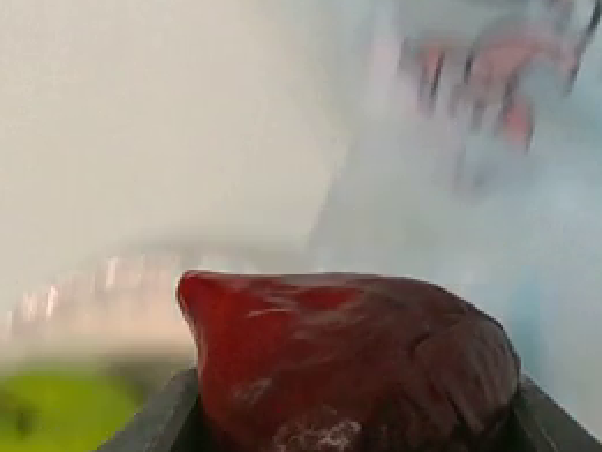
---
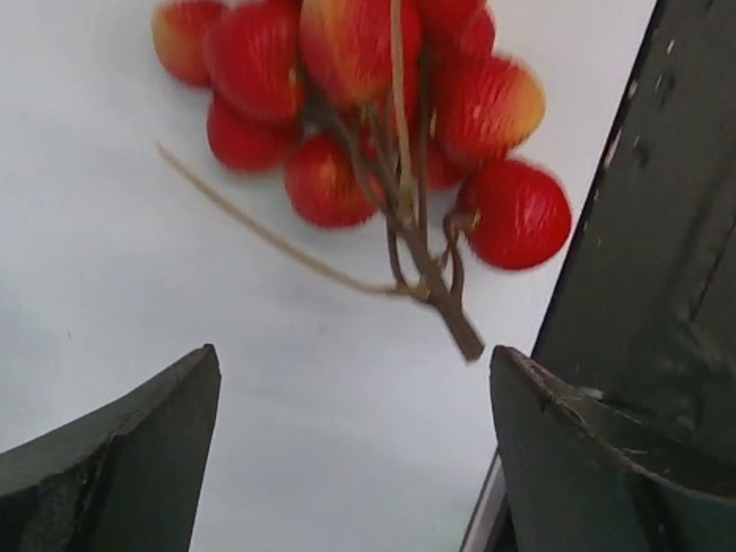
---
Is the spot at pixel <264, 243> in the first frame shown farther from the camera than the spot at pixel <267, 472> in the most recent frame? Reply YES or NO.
YES
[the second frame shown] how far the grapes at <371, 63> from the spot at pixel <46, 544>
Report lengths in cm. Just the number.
15.0
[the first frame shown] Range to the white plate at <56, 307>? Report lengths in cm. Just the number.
33.0
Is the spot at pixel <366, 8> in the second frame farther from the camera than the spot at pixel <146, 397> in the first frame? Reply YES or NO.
NO
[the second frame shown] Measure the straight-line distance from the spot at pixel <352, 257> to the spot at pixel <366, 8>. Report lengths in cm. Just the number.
12.1
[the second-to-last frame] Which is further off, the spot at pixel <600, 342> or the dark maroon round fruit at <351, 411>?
spot at pixel <600, 342>
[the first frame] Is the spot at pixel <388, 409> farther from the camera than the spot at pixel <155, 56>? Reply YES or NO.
NO
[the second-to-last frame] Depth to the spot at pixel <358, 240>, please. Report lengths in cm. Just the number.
36.8
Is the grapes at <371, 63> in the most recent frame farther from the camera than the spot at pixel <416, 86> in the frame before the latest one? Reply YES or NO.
NO
